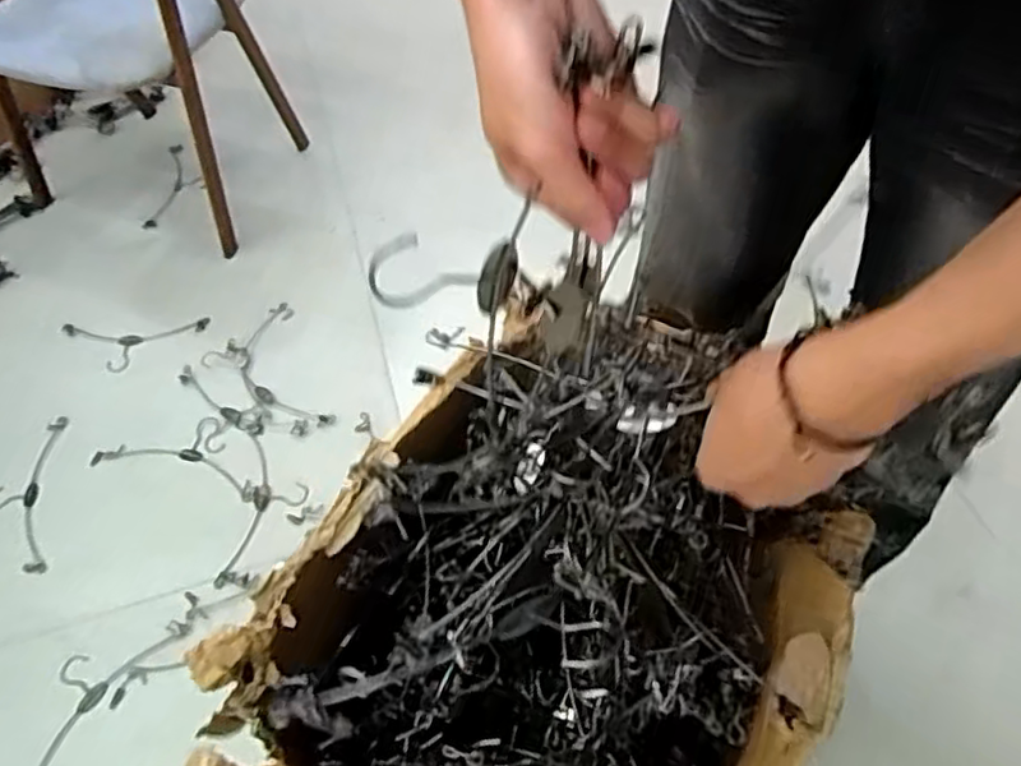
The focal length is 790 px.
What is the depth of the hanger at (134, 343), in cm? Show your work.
Endpoints: (61, 331), (209, 324)
Real span: about 27.5 cm
Apparent span = sqrt((209 - 61)^2 + (331 - 324)^2) = 148 px
Depth = focal length * real span / apparent span = 790 * 27.5 / 148 = 146.8 cm
